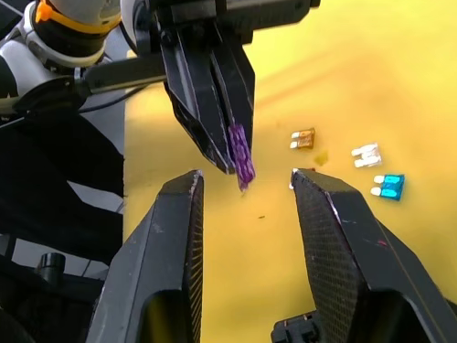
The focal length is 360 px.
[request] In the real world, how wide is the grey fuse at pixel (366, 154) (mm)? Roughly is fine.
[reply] 18
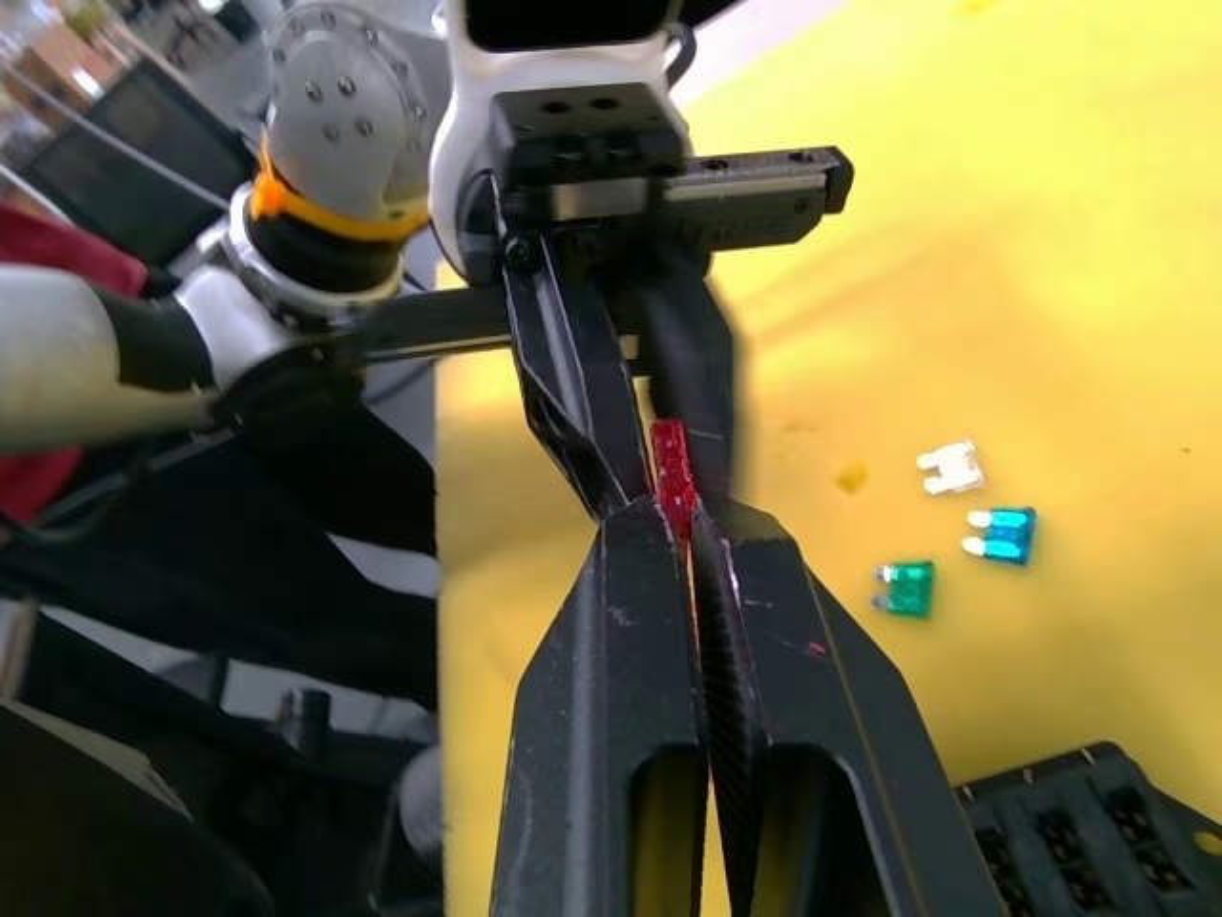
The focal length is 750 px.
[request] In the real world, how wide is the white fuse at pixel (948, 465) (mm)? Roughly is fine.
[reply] 17
